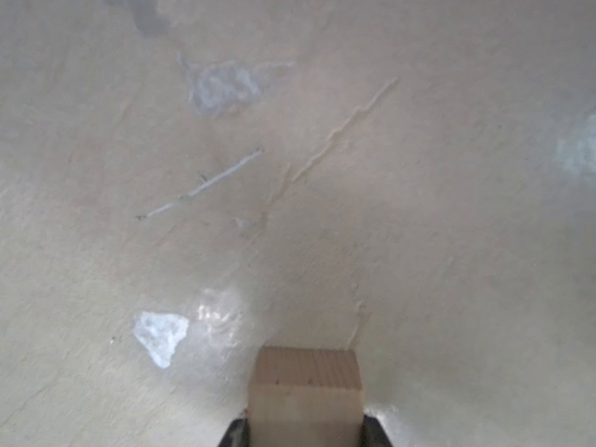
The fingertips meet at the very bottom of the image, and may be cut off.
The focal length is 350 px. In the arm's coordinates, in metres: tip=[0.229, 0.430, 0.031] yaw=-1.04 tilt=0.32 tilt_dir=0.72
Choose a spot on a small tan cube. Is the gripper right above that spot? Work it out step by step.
Small tan cube: at (304, 390)
Spot straight below the gripper: (300, 444)
Error right in the image: about 0.001 m
Error up in the image: about 0.017 m
Image right, in the arm's axes = (cos(yaw), sin(yaw)) = (cos(-1.04), sin(-1.04)) = (0.506, -0.862)
Image up, in the arm's axes = (-sin(yaw), cos(yaw)) = (0.862, 0.506)
Move = error right * image right + error up * image up = 0.001 * (0.506, -0.862) + 0.017 * (0.862, 0.506) = (0.015, 0.008) m
New position = tip + move = (0.229, 0.430) + (0.015, 0.008) = (0.244, 0.438) m
Length of the move = sqrt(0.015^2 + 0.008^2) = 0.017 m
Lined up (within 0.02 m)? 0.017 < 0.02, so yes
